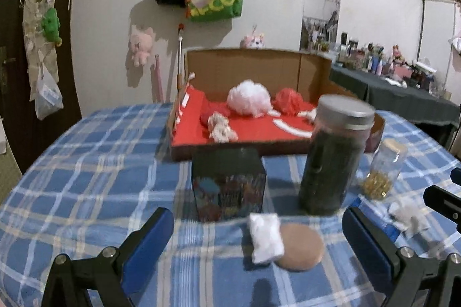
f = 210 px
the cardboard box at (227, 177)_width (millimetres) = 67
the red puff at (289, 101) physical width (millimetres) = 66
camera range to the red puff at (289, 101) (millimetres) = 445
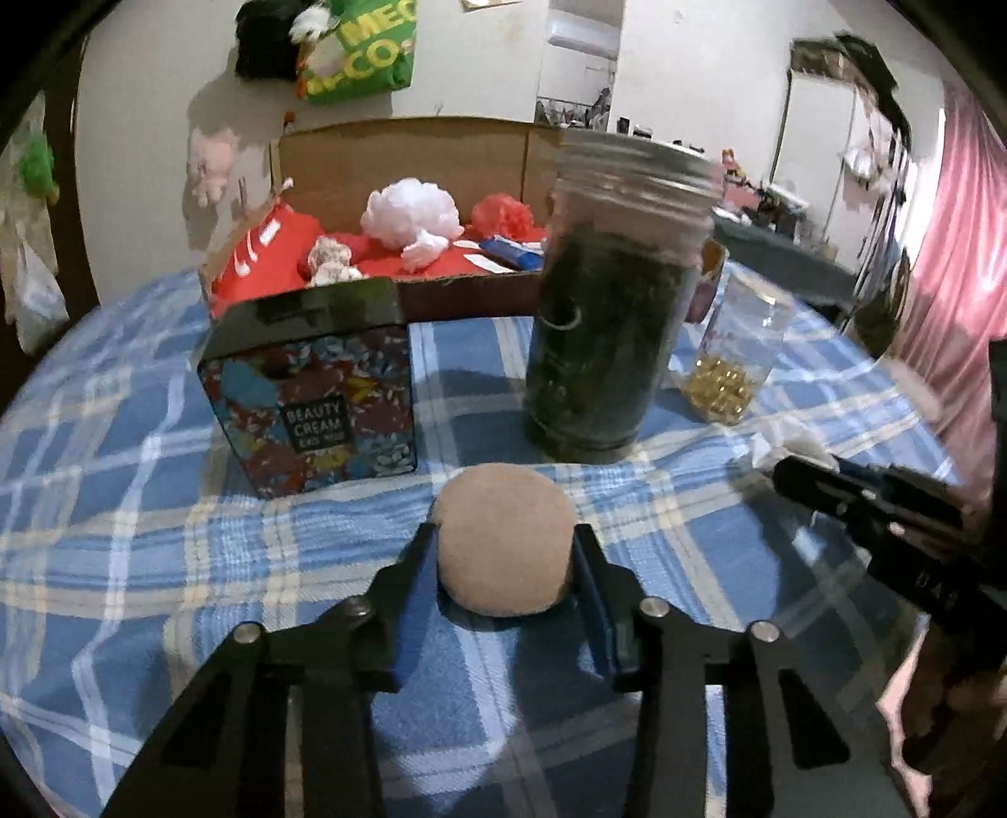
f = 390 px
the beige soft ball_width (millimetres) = 39
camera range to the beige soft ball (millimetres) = 110
